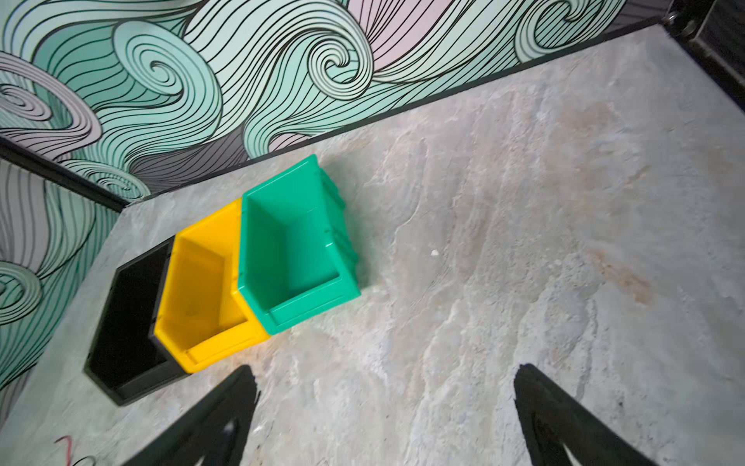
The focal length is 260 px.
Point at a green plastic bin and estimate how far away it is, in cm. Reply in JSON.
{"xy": [298, 258], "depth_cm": 38.5}
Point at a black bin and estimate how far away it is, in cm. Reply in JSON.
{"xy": [130, 366], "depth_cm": 35.5}
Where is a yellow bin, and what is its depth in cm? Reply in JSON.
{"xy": [208, 326], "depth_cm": 35.9}
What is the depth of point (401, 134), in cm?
42.4
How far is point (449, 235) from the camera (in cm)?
31.4
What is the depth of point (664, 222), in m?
0.243
